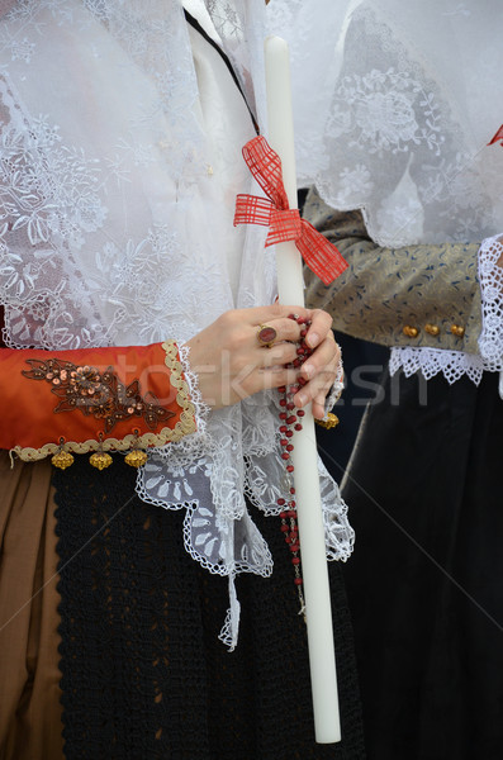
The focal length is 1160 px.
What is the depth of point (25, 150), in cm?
115.3
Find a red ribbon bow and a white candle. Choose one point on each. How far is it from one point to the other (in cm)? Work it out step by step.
Red ribbon bow: pixel (284, 214), depth ≈ 113.3 cm
White candle: pixel (305, 437), depth ≈ 115.2 cm
Difference in the image plane ≈ 22.0 cm
Depth difference = 115.2 - 113.3 = 1.9 cm
Distance = √(difference in the image plane² + depth difference²) = √(22.0² + 1.9²) = 22.1 cm
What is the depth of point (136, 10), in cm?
119.1
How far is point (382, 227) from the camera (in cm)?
156.7
